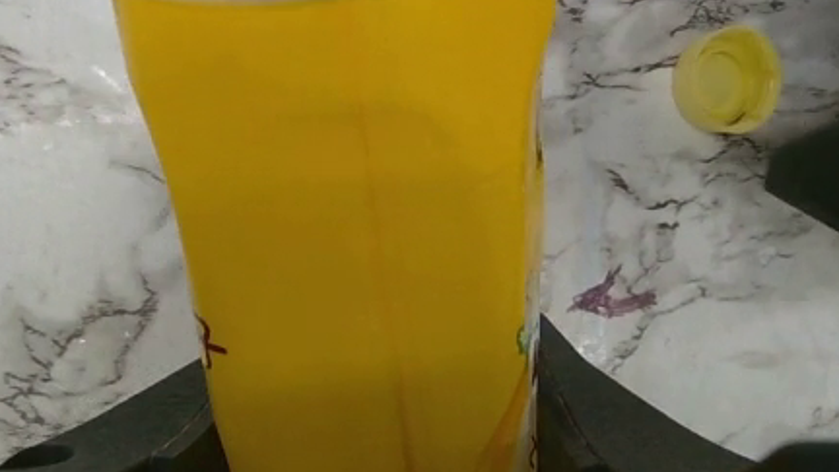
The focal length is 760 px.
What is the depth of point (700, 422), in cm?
23.7
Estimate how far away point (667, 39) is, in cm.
22.4
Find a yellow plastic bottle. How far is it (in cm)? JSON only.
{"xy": [335, 8], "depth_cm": 6.8}
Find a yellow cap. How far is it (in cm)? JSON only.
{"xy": [727, 80], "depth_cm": 22.7}
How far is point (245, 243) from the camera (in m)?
0.075
